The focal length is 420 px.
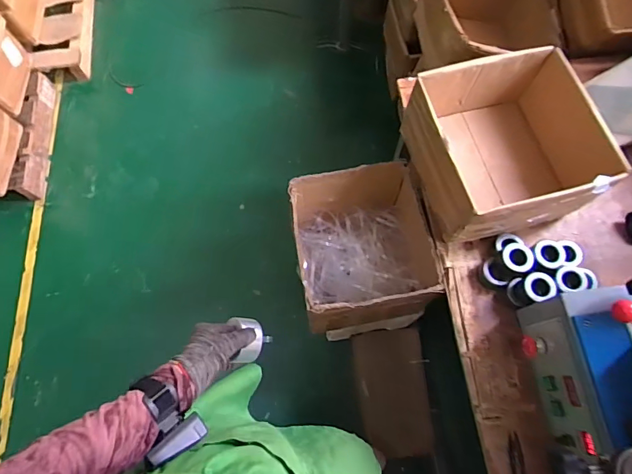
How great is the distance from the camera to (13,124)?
1.54 meters

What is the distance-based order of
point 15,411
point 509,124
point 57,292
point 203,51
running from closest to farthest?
point 509,124 < point 15,411 < point 57,292 < point 203,51

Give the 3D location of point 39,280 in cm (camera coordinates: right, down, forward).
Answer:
(-100.2, 15.7, 151.8)

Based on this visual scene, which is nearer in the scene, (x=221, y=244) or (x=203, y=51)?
(x=221, y=244)

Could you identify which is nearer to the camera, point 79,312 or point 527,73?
point 527,73

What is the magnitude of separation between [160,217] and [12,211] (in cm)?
56.9

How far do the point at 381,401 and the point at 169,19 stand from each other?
6.118ft

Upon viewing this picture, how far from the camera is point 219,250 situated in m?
1.45

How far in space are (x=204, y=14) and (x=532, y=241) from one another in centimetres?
178.3

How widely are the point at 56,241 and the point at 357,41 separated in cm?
144.0

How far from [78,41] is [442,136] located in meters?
1.72

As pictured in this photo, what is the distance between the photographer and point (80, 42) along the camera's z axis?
1782mm

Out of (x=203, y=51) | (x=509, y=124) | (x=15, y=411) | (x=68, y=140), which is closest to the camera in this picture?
(x=509, y=124)

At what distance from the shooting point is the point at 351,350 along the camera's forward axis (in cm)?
139.5

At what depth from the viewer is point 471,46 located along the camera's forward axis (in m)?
1.03

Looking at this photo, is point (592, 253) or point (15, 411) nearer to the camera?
point (592, 253)

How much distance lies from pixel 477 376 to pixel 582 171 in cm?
43.6

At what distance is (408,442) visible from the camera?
133.8cm

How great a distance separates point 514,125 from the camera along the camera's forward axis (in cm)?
95.0

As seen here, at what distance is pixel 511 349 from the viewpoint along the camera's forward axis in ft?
2.64

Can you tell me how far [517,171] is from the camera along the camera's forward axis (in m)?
0.90

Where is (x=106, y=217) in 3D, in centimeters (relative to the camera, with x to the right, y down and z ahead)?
(-78.8, -7.3, 158.0)

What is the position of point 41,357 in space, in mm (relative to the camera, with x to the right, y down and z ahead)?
(-939, 413, 1434)
